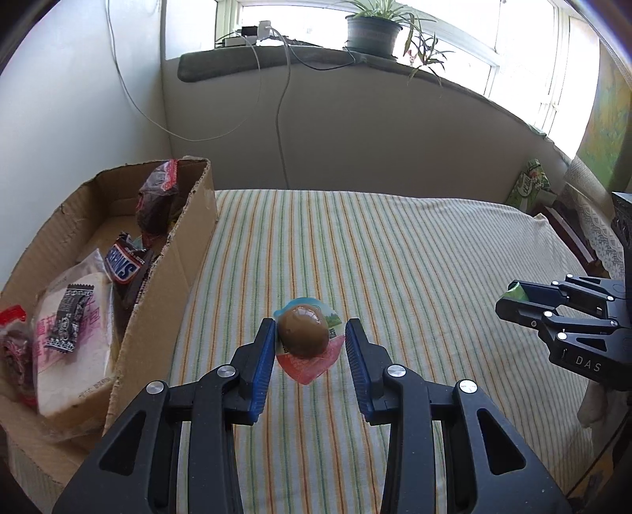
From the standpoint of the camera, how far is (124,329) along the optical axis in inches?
4.29

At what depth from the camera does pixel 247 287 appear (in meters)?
0.18

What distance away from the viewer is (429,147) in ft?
1.86

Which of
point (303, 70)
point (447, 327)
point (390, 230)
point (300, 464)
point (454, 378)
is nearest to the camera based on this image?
point (300, 464)

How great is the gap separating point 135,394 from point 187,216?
11.1 centimetres

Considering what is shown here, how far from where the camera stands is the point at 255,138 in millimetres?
520

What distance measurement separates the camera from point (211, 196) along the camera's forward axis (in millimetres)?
198

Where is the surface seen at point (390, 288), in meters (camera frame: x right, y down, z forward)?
(0.064, 0.021, 0.191)

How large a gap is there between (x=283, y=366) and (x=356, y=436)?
2.48 inches

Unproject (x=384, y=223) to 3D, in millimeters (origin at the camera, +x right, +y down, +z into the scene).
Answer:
(78, -41, 248)

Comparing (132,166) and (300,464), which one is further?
(132,166)

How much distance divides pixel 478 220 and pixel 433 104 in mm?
412

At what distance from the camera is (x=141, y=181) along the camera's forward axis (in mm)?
198

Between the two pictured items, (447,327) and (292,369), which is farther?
(447,327)

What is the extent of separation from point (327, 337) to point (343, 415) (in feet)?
0.18

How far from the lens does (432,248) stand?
0.23 metres

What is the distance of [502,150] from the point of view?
56.4 cm

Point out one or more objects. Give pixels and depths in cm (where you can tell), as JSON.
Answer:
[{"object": "green box", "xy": [529, 185]}, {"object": "white bread pack", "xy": [71, 377]}, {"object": "striped cloth", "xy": [395, 257], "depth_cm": 21.5}, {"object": "cardboard box", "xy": [166, 276], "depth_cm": 11.8}, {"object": "packaged brown egg snack", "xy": [304, 330], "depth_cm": 11.0}, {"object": "potted plant", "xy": [373, 31]}]
